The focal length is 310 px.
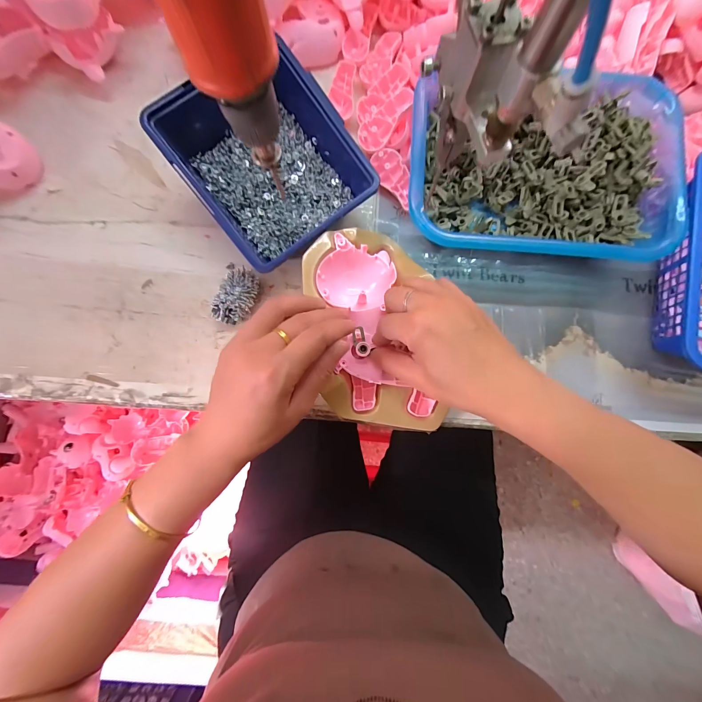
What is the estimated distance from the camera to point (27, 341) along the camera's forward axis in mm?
309

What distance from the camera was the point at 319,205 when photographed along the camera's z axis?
1.045ft

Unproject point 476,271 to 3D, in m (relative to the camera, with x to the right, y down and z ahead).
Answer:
(0.137, -0.087, 0.338)

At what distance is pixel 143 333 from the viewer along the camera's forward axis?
0.314 meters

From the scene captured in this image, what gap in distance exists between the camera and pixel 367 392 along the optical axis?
0.297 m

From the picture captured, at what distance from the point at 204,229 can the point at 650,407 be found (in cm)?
50.7

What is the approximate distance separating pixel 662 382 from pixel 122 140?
0.628 metres

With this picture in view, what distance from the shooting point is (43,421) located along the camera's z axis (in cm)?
77.9

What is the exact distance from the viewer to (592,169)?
11.67 inches

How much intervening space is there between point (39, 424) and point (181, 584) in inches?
21.05

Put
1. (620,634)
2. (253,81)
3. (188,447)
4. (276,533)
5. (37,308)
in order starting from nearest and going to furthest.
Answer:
1. (253,81)
2. (188,447)
3. (37,308)
4. (276,533)
5. (620,634)

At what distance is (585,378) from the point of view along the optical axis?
32.9 cm

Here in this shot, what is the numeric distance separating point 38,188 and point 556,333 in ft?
1.835

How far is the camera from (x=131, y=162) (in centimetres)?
32.6

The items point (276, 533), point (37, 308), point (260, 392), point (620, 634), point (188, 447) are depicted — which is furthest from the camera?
point (620, 634)

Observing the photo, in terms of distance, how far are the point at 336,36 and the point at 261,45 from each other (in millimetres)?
322

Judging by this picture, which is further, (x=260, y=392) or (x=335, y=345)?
(x=335, y=345)

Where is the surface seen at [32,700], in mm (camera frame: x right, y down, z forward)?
(-199, 218, 194)

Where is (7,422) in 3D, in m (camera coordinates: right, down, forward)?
(-0.860, 0.178, 0.776)

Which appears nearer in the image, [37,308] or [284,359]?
[284,359]

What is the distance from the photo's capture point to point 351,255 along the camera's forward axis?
0.961ft

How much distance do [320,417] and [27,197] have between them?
1.230ft

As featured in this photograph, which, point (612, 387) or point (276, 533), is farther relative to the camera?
point (276, 533)
